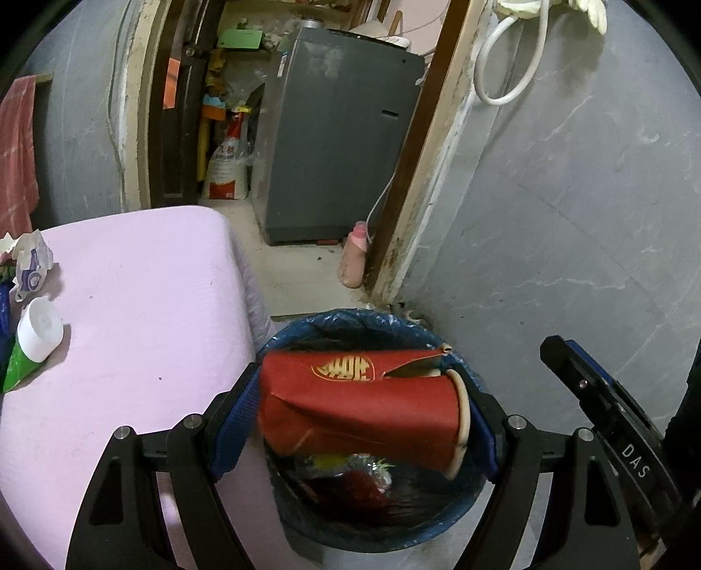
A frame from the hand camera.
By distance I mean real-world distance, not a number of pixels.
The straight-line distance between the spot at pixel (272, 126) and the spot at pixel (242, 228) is 0.478 metres.
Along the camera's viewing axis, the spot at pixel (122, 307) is 0.122 metres out.
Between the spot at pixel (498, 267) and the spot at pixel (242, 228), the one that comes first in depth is the spot at pixel (498, 267).
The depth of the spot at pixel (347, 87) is 0.692 metres.
